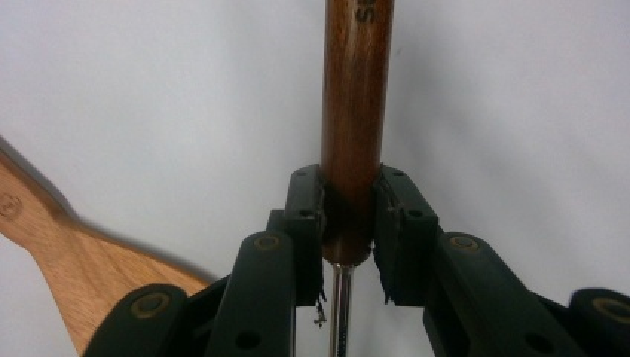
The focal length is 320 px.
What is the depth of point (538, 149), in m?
0.157
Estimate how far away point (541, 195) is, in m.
0.157
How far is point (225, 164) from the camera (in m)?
0.154
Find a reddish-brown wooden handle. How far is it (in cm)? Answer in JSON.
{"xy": [357, 18], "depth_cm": 8.0}
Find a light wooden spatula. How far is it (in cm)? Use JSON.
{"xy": [92, 268], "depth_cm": 14.4}
